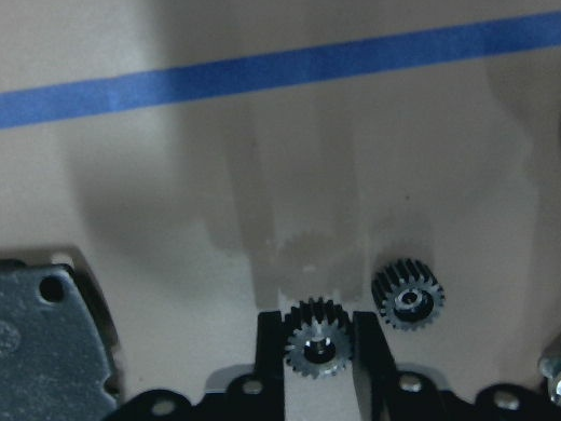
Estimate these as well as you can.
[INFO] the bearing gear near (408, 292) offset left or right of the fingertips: right 3.0 centimetres
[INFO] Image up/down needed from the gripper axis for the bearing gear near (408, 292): up
